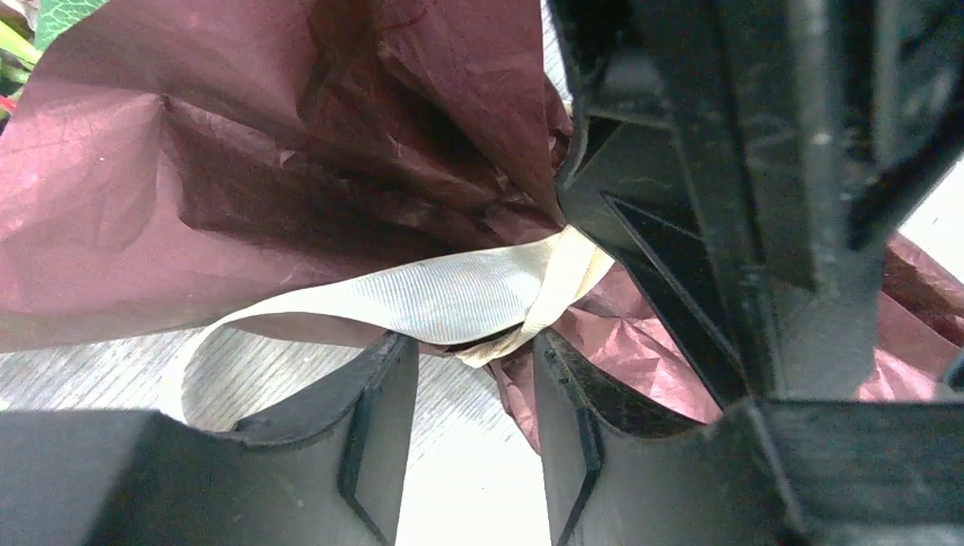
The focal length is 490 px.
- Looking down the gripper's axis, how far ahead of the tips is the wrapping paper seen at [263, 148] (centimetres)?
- 1.5cm
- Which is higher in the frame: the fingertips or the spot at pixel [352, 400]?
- The fingertips
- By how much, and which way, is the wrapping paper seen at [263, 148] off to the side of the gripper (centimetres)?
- Left by 4.9cm
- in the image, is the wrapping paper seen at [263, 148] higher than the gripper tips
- Yes
